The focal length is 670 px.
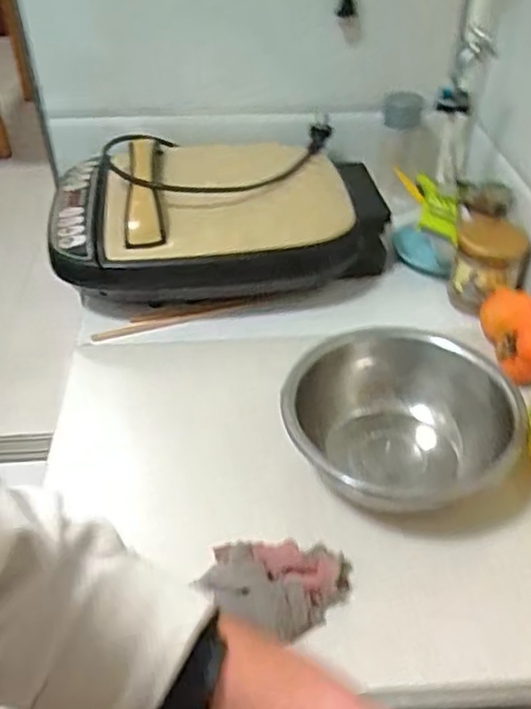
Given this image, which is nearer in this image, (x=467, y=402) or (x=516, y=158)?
(x=467, y=402)

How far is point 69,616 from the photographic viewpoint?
0.326 meters

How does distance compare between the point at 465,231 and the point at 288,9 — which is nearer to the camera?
the point at 465,231

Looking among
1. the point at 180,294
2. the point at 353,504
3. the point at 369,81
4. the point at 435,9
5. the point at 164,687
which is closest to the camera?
the point at 164,687

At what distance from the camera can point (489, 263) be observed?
798 mm

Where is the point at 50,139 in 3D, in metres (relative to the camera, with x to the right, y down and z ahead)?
(-0.335, -0.335, 1.061)

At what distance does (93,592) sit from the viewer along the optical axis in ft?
1.104

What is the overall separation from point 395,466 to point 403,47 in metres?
0.609

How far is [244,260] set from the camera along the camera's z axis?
0.784 meters

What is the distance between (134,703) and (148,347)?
51.2cm

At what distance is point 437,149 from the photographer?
93.7cm

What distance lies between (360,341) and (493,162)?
1.229 feet

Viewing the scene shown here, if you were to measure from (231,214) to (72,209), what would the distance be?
20.4cm

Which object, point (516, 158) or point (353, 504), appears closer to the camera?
point (353, 504)

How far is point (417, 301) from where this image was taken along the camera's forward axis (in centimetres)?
87.3

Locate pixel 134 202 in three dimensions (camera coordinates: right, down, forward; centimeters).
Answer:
(-15.7, -18.1, 81.0)

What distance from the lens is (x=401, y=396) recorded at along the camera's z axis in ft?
2.258

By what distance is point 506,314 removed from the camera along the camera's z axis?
75.9cm

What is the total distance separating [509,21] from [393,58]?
19.6cm

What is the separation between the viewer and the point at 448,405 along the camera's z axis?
2.212ft

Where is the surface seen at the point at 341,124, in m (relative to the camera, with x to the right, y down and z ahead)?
(0.111, -0.336, 0.992)

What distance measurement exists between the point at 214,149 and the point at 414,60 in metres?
0.309

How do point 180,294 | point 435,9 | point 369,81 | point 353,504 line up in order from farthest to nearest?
point 369,81, point 435,9, point 180,294, point 353,504
